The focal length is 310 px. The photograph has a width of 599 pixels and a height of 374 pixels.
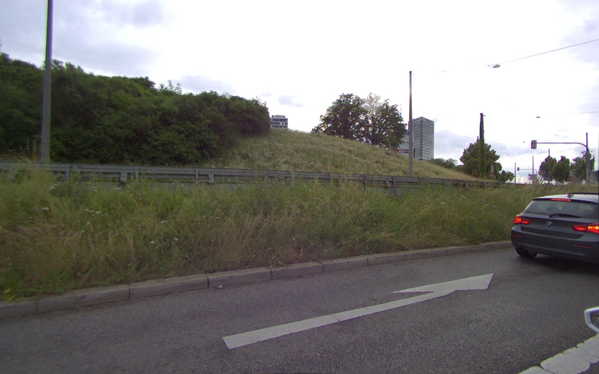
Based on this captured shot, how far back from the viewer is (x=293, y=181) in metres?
7.72

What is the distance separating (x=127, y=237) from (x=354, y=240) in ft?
13.8

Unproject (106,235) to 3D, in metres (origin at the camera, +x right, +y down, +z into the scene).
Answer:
(-3.05, 0.70, 4.79)

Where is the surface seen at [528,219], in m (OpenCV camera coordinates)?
(4.58, 0.60, 6.20)

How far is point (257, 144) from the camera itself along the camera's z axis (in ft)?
97.3

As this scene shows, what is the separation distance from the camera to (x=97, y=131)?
19.4 m

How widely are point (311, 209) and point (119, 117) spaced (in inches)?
745

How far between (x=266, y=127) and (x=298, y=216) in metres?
29.9

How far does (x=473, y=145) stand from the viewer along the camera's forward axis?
71.7 meters

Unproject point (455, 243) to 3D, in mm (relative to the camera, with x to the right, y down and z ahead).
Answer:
(3674, 1255, 7371)

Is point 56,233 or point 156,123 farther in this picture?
point 156,123

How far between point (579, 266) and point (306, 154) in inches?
996

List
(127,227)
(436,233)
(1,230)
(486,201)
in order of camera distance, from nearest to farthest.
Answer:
(1,230) < (127,227) < (436,233) < (486,201)

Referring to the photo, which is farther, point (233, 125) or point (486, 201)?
point (233, 125)

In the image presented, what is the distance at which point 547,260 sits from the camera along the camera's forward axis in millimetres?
6171

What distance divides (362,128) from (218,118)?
3041cm

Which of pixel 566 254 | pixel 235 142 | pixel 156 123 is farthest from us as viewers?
pixel 235 142

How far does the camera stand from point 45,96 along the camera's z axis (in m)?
16.7

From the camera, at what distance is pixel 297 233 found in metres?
6.04

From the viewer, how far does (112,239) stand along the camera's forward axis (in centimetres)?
469

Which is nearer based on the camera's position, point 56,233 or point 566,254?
point 56,233

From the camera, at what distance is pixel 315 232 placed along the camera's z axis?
6.20 meters

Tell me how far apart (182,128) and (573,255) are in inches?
889
